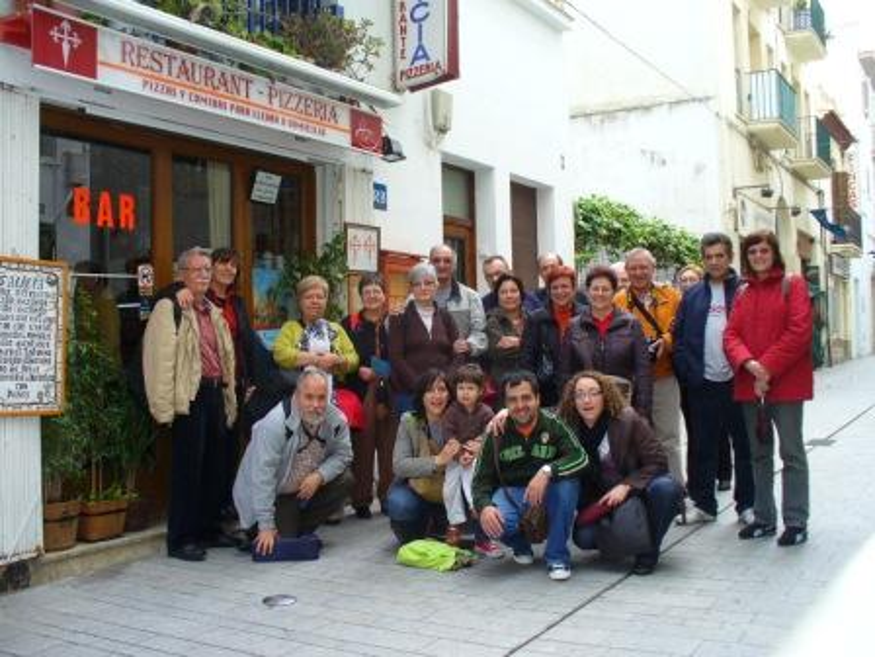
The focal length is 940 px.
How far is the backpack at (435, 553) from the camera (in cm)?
476.0
